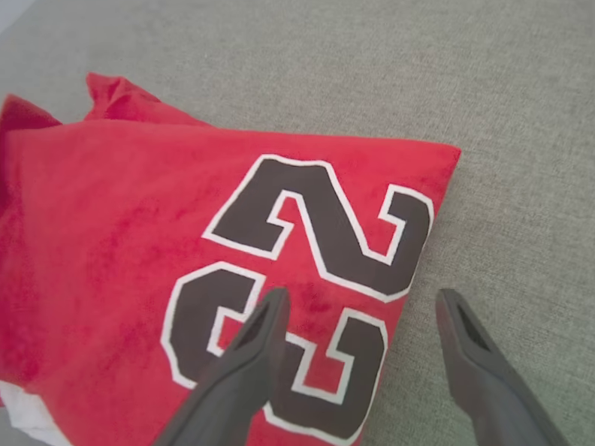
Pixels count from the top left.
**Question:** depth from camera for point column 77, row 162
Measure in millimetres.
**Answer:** approx. 171mm

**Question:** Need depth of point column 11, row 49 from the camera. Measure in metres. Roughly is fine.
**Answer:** approx. 0.46m

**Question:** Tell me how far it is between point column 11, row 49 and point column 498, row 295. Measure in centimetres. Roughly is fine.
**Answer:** approx. 55cm

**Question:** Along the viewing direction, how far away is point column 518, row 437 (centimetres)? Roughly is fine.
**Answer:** approx. 6cm

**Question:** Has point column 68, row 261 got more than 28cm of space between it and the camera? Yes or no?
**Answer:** no

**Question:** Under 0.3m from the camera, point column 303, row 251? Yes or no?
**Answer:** yes

